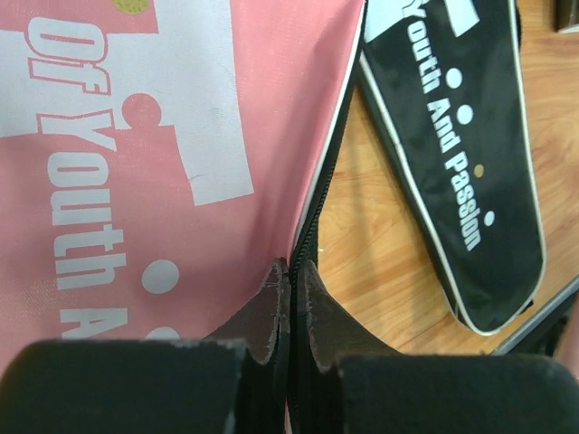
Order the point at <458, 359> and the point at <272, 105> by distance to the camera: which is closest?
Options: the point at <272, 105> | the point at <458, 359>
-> the point at <458, 359>
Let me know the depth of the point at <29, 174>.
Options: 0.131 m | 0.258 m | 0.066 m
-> 0.131 m
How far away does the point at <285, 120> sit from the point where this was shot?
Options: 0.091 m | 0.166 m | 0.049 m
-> 0.166 m
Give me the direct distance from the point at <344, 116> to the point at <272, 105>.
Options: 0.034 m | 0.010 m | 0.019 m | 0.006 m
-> 0.034 m
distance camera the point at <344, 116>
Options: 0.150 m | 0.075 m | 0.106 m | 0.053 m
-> 0.150 m
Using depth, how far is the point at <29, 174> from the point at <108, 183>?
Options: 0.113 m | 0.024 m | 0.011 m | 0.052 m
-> 0.024 m
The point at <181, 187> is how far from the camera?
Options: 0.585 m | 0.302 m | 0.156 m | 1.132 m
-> 0.156 m
